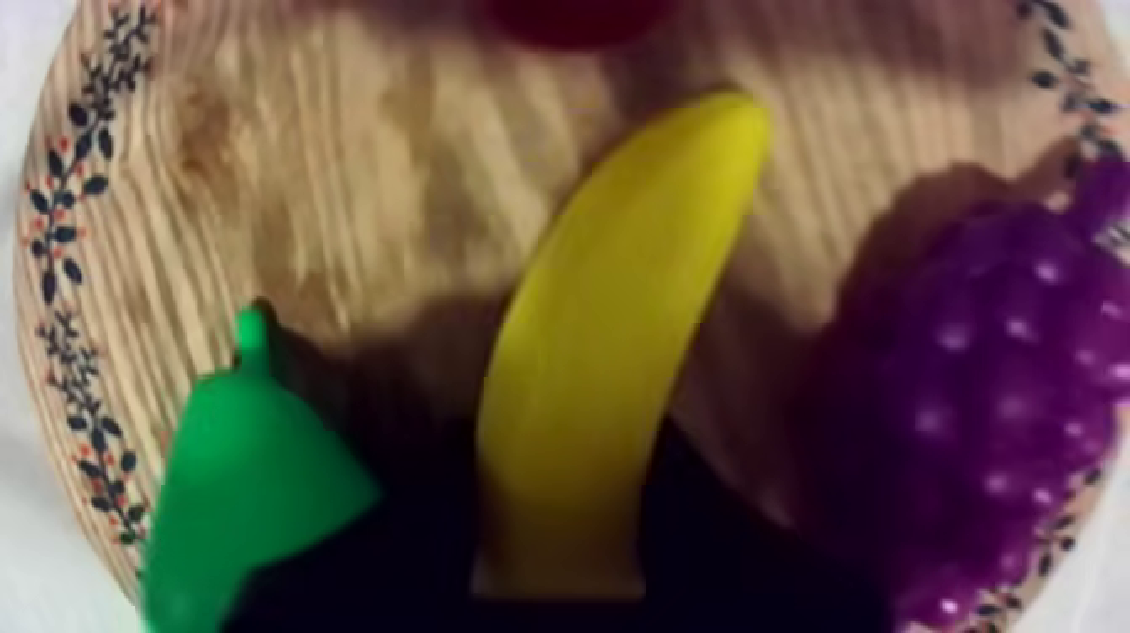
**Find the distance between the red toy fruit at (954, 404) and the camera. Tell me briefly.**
I'd estimate 10.0 cm.

